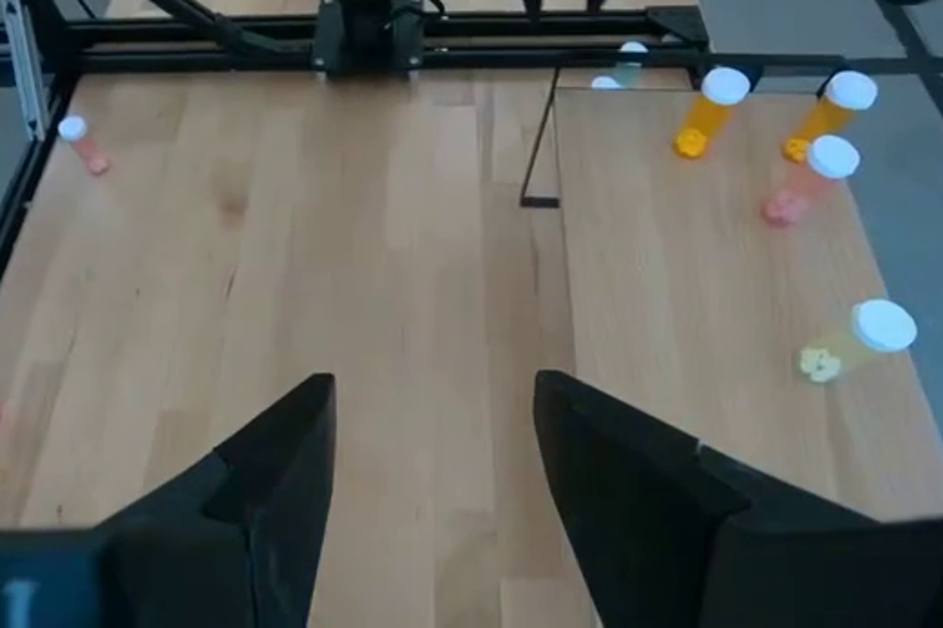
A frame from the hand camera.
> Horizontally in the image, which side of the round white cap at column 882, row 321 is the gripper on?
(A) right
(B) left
(B) left
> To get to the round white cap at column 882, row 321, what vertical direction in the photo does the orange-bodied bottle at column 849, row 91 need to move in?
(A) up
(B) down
(B) down
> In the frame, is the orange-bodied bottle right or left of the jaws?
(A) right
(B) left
(A) right
